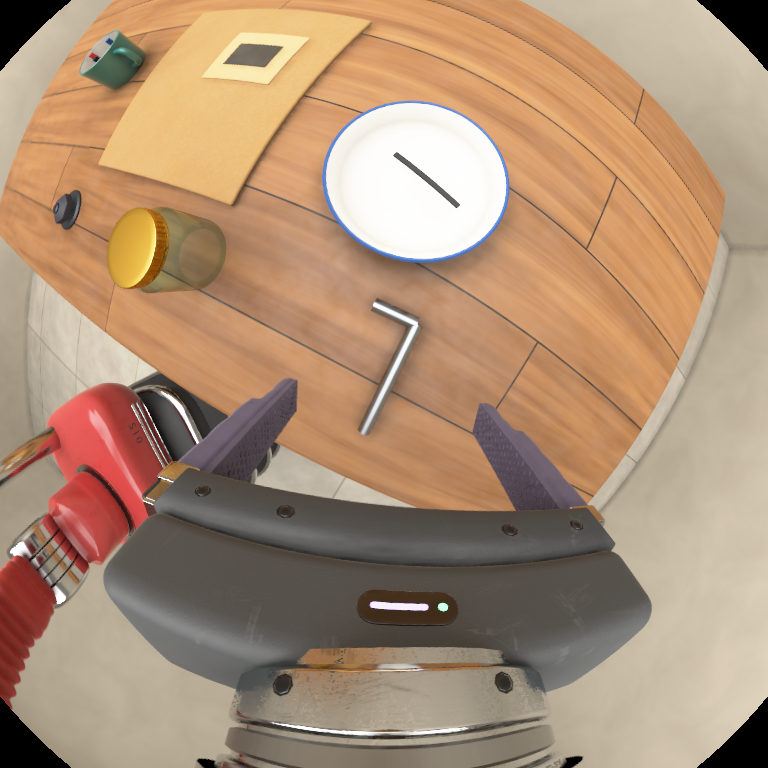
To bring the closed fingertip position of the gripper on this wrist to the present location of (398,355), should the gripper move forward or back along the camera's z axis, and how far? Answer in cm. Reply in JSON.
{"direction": "forward", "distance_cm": 11.0}

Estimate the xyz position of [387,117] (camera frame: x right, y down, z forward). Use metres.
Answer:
(0.004, -0.272, 0.219)

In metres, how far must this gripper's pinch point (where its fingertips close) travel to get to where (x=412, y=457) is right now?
0.184

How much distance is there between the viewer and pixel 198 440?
50.4 cm

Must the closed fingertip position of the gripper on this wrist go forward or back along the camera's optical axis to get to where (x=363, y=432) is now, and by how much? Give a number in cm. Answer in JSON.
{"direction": "forward", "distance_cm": 13.7}

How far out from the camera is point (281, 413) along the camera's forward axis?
172 mm

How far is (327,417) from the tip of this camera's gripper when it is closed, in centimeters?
16.7

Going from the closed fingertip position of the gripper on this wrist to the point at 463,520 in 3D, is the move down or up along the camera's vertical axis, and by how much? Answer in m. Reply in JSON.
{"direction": "down", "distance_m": 0.020}

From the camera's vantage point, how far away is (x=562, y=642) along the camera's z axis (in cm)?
3.5

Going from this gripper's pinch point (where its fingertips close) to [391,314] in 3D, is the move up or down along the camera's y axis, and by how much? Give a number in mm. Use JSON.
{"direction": "up", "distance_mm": 88}

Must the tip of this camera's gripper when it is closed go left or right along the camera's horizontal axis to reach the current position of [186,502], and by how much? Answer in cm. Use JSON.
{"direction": "left", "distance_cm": 5.3}

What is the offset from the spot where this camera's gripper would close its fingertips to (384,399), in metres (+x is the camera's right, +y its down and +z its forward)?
(-0.002, 0.001, 0.125)

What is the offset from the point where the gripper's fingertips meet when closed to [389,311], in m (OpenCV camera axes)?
(0.003, -0.091, 0.095)

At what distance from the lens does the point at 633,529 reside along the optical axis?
1.091m

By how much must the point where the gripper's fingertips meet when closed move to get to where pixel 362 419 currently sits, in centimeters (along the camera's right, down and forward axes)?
(-2.8, 2.5, 13.9)

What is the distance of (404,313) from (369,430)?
139 millimetres

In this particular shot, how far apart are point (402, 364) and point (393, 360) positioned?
0.011 metres

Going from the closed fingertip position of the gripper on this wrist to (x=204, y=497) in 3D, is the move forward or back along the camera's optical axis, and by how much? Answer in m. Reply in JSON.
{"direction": "back", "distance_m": 0.144}

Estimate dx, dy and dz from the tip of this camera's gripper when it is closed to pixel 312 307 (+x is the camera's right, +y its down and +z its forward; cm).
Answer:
(-8.2, -10.1, 10.9)
